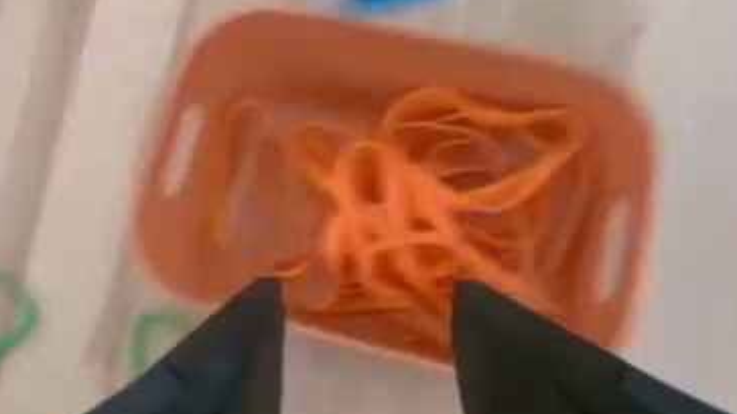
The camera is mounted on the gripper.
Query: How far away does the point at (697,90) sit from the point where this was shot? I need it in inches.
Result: 10.6 inches
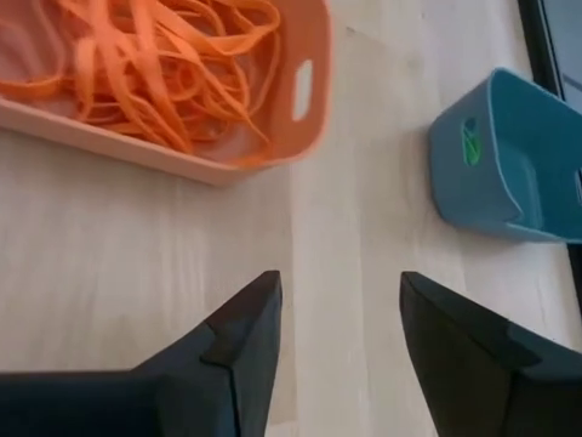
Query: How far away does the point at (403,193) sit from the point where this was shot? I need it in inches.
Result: 10.5 inches
